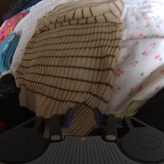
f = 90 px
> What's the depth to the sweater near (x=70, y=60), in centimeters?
22.1 centimeters
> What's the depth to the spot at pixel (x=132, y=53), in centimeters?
17.3 centimeters
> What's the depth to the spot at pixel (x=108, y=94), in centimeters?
17.5 centimeters
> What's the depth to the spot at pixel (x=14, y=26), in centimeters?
53.2 centimeters
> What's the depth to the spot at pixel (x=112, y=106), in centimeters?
17.2 centimeters
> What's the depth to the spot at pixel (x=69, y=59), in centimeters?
22.4 centimeters
